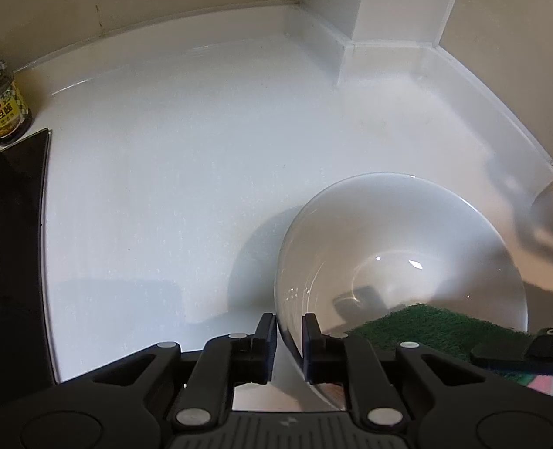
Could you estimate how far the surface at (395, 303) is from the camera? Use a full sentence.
Seen from the camera, the surface at (395, 303) lies at a depth of 0.195 m.
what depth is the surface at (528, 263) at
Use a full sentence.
The surface at (528, 263) appears at a camera distance of 0.244 m.
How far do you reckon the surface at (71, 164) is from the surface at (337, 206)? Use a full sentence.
Going straight from the surface at (71, 164) to the surface at (337, 206) covers 0.269 m.
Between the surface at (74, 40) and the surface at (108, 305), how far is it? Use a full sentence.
The real-world distance between the surface at (108, 305) and the surface at (74, 40) is approximately 0.366 m.
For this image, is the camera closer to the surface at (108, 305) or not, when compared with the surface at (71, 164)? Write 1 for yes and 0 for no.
1
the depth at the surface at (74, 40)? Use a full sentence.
The surface at (74, 40) appears at a camera distance of 0.315 m.
